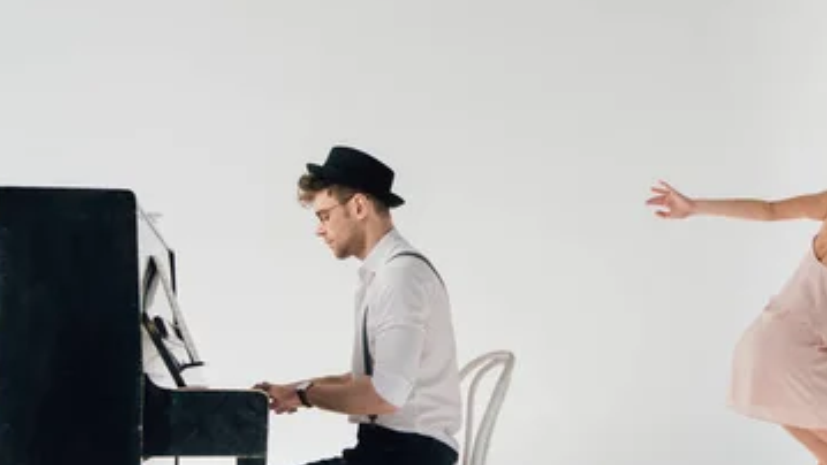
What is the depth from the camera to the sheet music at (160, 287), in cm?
352.3
